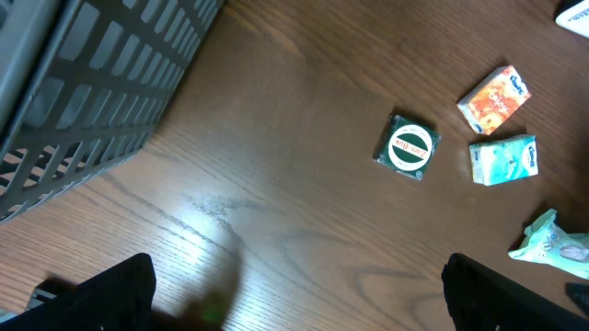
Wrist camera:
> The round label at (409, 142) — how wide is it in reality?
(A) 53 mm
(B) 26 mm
A
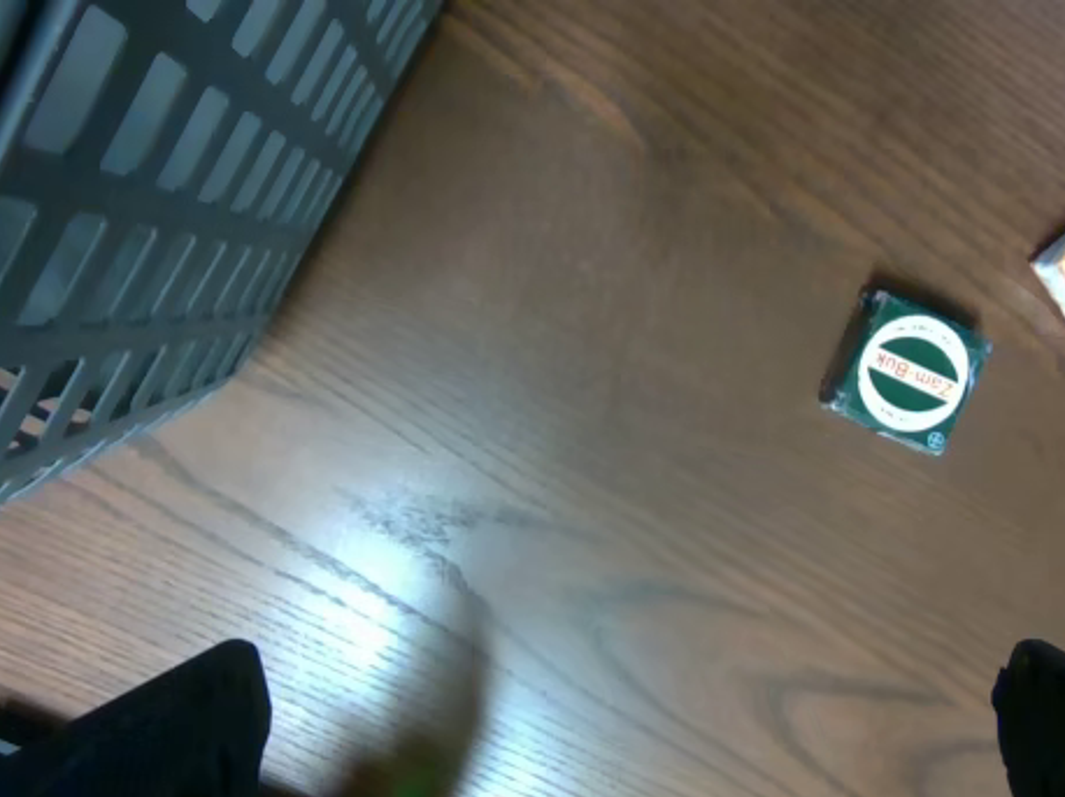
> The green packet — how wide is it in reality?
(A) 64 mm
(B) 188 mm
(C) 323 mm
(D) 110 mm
A
